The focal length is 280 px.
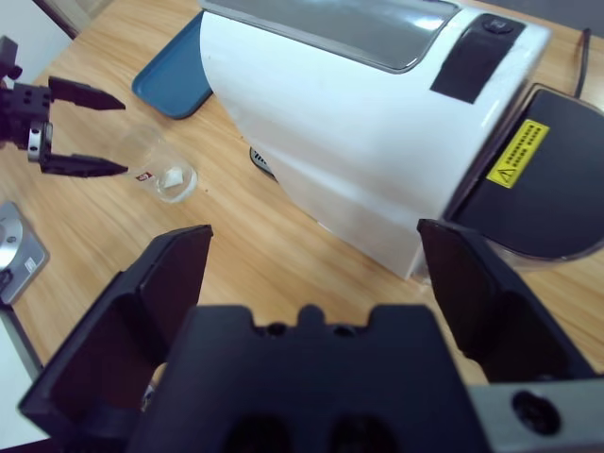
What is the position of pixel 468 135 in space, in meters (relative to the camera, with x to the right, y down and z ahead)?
(0.066, -0.043, 0.116)

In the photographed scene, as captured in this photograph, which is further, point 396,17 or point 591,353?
point 591,353

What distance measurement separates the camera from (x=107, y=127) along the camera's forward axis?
0.495 metres

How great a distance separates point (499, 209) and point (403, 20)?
105 millimetres

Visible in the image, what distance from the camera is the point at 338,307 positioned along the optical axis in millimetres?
309

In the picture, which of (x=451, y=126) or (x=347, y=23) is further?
(x=347, y=23)

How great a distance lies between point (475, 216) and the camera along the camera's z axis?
0.145 m

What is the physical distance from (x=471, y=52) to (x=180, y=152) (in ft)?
1.386

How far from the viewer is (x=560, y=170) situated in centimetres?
14.4

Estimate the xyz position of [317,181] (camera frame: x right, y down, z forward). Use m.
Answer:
(0.006, -0.046, 0.221)

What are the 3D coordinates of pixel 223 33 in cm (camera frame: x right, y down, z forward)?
(-5.4, -12.8, 17.2)

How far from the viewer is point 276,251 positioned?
347mm

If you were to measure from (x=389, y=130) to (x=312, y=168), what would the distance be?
7.9 cm

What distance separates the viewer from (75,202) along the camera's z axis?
45.5 centimetres

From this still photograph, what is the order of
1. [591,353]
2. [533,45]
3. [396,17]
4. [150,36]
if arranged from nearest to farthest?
[533,45]
[396,17]
[591,353]
[150,36]

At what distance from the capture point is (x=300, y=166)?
0.722 ft

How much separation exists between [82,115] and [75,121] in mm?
17

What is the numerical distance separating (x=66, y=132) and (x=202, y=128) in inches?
11.91

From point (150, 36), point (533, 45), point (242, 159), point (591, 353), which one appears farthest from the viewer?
point (150, 36)

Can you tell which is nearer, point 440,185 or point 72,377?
point 72,377

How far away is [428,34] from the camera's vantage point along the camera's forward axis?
12.5 centimetres

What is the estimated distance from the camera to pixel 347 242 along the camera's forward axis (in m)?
0.325

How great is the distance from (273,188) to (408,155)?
0.858 feet
